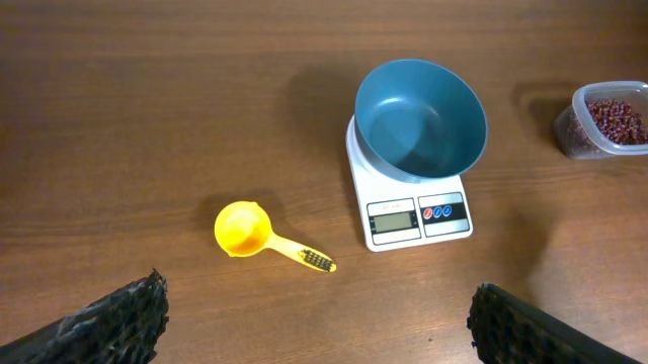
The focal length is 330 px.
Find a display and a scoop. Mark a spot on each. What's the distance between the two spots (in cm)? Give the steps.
Display: pixel (395, 221), depth ≈ 43.6 cm
Scoop: pixel (244, 233), depth ≈ 40.8 cm
Offset in the image plane ≈ 19.3 cm
Depth offset = 43.6 − 40.8 = 2.8 cm
Straight-line distance = √(offset in the image plane² + depth offset²) = √(19.3² + 2.8²) = 19.5 cm
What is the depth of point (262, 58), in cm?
52.1
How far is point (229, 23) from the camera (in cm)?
53.7
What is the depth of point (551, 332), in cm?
6.7
